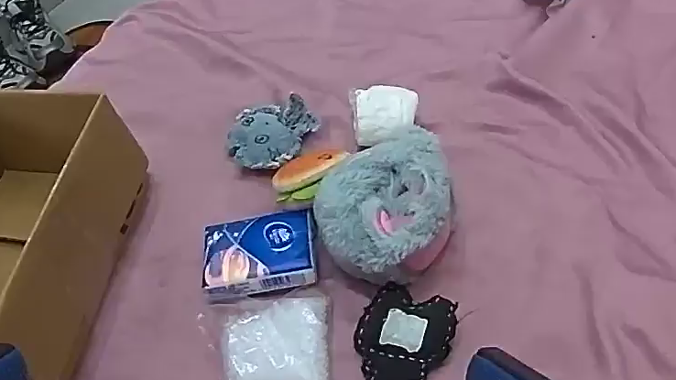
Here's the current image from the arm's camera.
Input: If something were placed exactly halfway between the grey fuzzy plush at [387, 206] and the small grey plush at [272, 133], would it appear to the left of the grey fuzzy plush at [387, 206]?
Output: yes
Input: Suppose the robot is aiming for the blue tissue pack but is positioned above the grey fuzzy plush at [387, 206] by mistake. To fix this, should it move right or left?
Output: left
